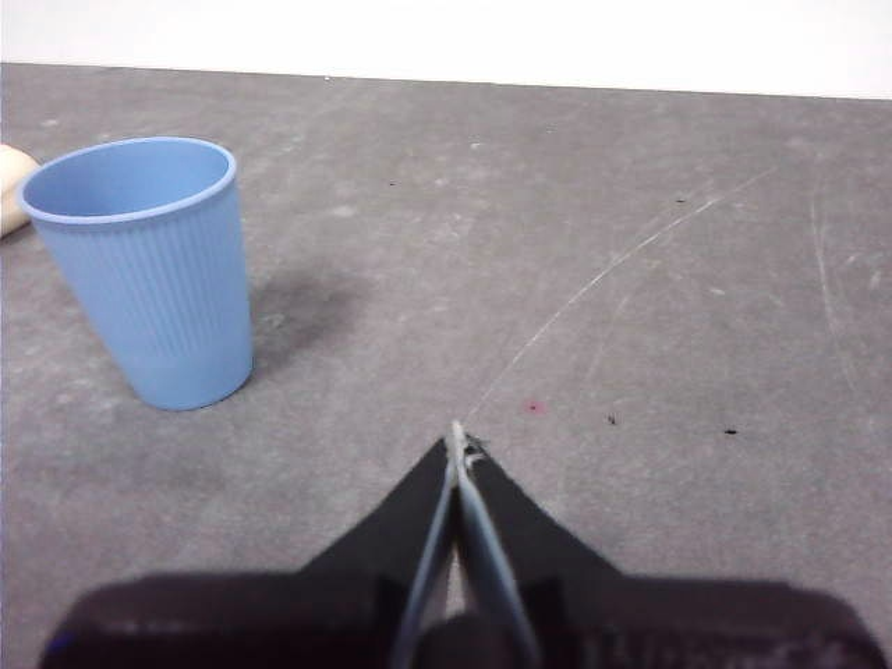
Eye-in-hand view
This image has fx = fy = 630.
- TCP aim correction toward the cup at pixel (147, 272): 4.6 in to the left, 0.3 in up
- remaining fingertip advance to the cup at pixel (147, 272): 4.6 in
